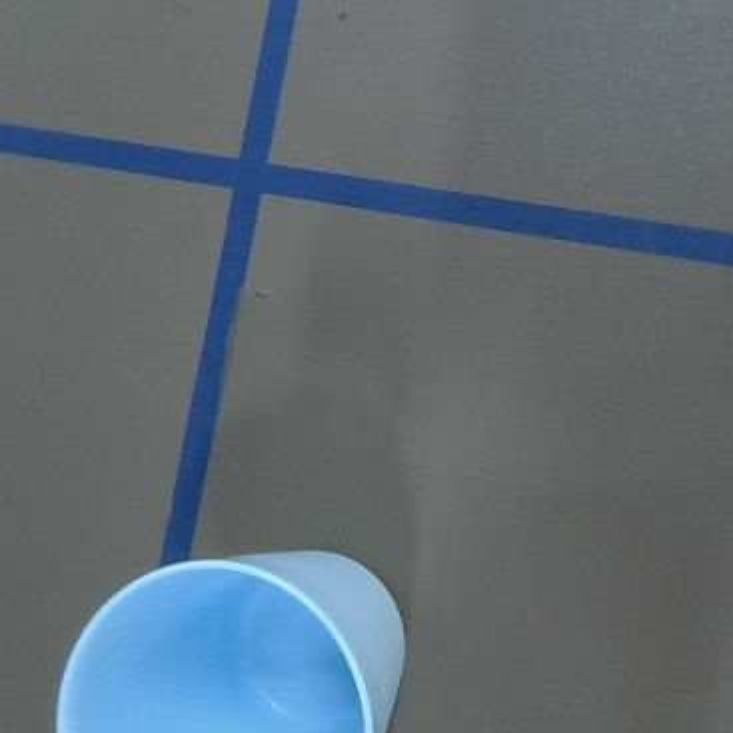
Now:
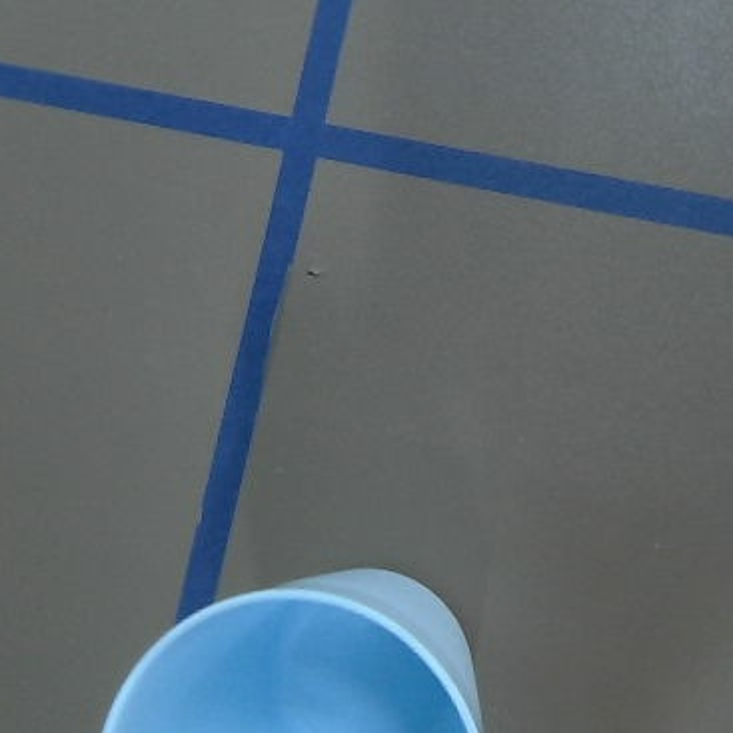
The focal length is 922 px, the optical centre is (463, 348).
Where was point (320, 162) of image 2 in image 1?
[265, 197]
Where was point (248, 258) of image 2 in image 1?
[205, 283]
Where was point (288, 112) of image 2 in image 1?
[236, 155]
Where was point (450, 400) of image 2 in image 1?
[381, 402]
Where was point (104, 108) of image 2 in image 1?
[80, 157]
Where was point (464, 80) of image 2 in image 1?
[386, 121]
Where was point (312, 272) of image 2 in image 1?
[261, 293]
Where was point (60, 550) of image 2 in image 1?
[53, 541]
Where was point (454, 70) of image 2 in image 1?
[378, 113]
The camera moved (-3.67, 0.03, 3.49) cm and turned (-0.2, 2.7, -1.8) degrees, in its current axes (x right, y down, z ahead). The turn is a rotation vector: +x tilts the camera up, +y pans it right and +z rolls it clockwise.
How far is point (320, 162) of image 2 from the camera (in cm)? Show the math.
Same point in image 1: (265, 197)
Lens distortion: small
Corrected for the turn = (265, 197) rotated by (0.2, -2.7, 1.8) degrees = (224, 185)
Parallax in x = 224 − 320 = -96 px
Pixels from centre = 224 − 463 = -239 px
Depth = (focal length × move right − pixels from centre × move ahead) ÷ parallax = (922 × (-3.67) − (-239) × 3.49) ÷ (-96) = (-3383.74 − (-834.11)) ÷ (-96) = -2549.63 ÷ (-96) = 26.6 cm
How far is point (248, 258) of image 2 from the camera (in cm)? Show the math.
Same point in image 1: (205, 283)
Lens distortion: small
Corrected for the turn = (205, 283) rotated by (0.2, -2.7, 1.8) degrees = (160, 270)
Parallax in x = 160 − 248 = -88 px
Pixels from centre = 160 − 463 = -303 px
Depth = (focal length × move right − pixels from centre × move ahead) ÷ parallax = (922 × (-3.67) − (-303) × 3.49) ÷ (-88) = (-3383.74 − (-1057.47)) ÷ (-88) = -2326.27 ÷ (-88) = 26.4 cm
